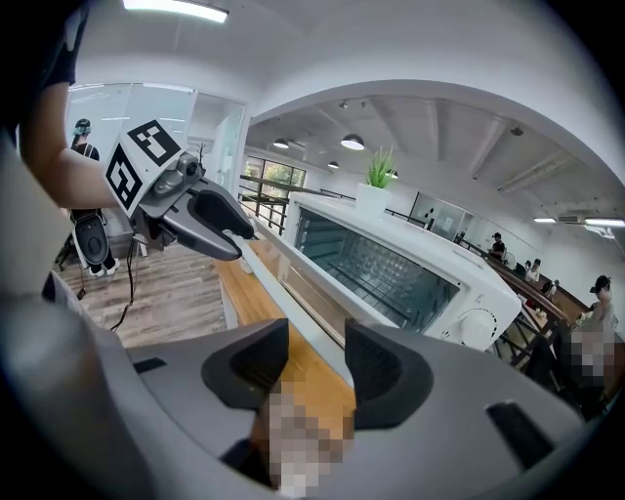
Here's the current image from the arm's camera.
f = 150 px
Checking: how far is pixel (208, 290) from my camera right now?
The camera is 113 cm from pixel (208, 290).
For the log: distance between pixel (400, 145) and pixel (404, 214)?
Just about 259 cm.
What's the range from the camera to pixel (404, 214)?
It's 522 cm away.
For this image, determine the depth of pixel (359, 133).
It's roughly 365 cm from the lens.
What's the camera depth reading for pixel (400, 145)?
Approximately 360 cm.
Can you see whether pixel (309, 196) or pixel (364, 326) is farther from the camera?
The farther one is pixel (309, 196).
